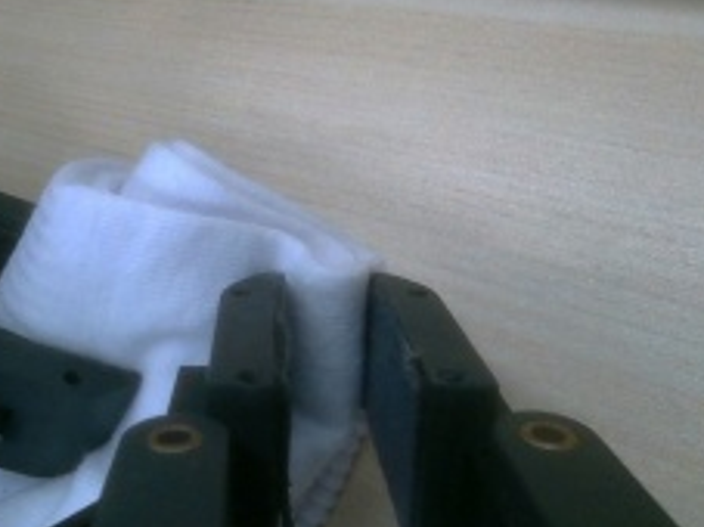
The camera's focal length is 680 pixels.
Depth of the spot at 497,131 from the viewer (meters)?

Approx. 0.133 meters

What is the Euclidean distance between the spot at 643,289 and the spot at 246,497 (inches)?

Approx. 3.0 inches

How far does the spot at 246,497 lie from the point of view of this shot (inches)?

Approx. 2.8 inches

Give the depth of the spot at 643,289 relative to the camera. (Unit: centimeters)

Approx. 11.8 centimeters

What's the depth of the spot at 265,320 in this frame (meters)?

Approx. 0.082 meters

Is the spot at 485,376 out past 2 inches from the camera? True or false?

True

